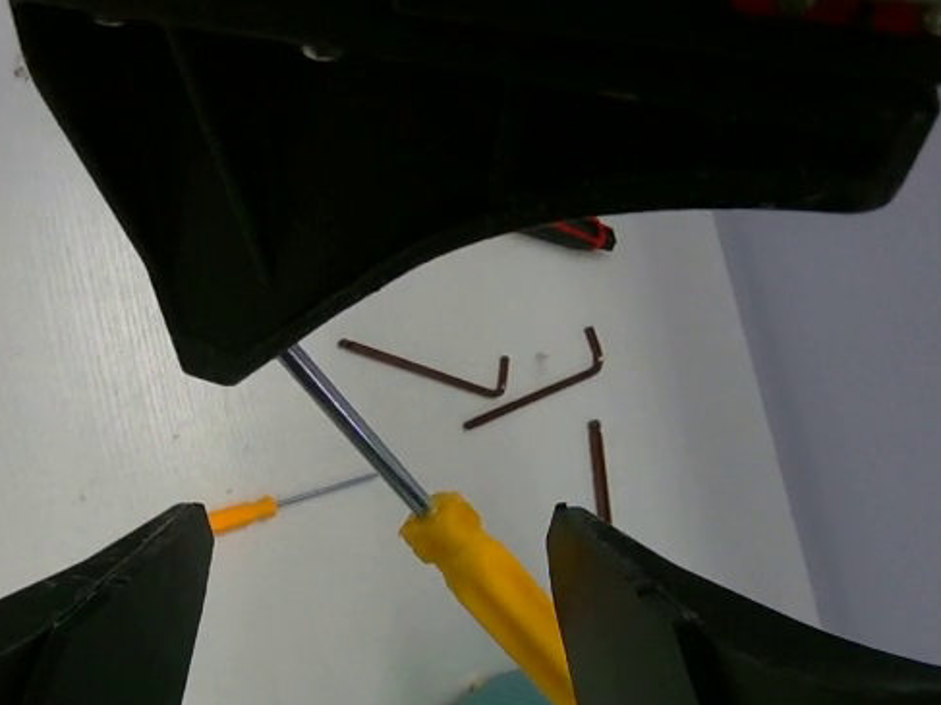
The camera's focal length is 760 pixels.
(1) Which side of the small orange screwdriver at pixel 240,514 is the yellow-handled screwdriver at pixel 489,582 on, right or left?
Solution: right
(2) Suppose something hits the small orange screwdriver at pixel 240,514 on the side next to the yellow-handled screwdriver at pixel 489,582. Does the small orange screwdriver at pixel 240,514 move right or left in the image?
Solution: left
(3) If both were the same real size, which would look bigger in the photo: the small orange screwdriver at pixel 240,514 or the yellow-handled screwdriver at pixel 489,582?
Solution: the yellow-handled screwdriver
